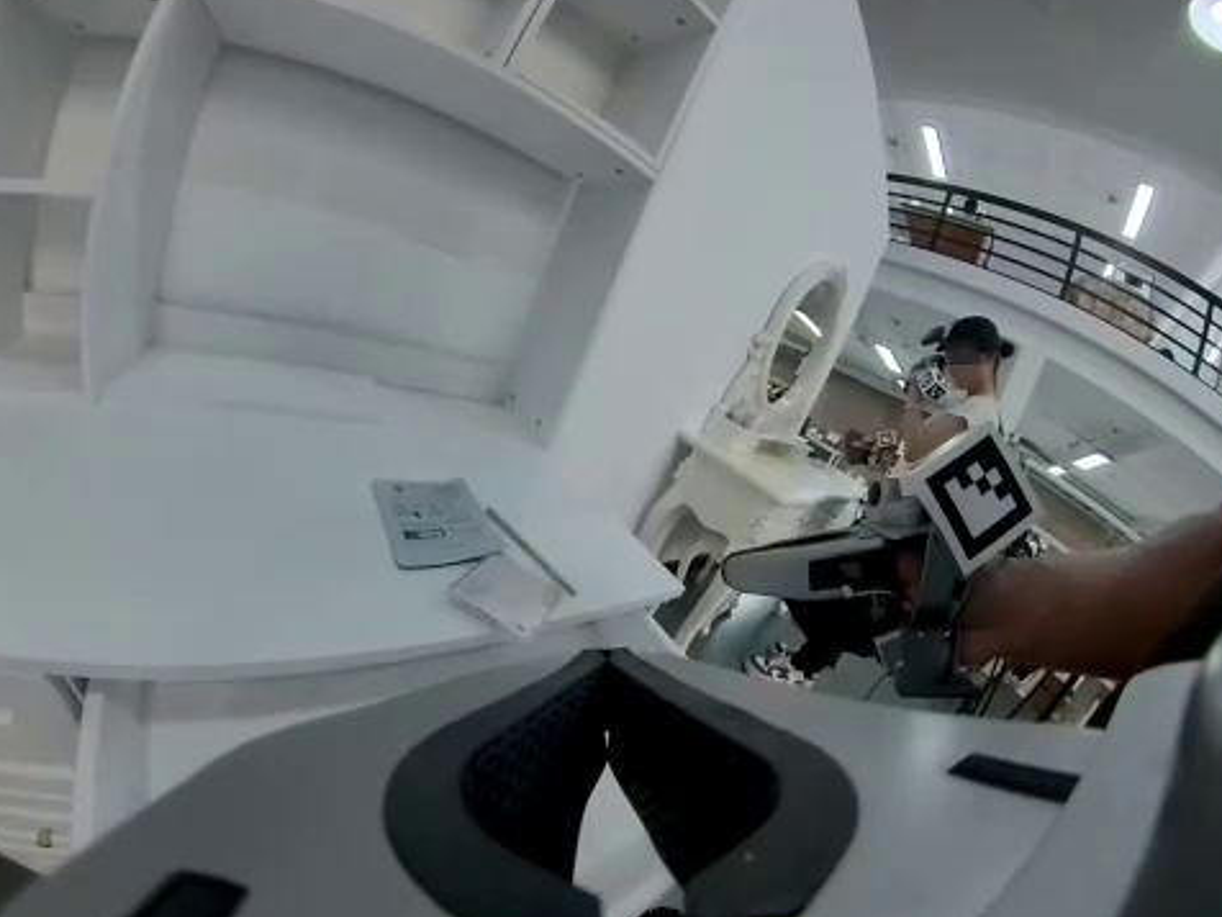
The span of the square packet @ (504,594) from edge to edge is 8 cm.
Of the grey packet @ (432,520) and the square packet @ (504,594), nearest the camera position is the square packet.
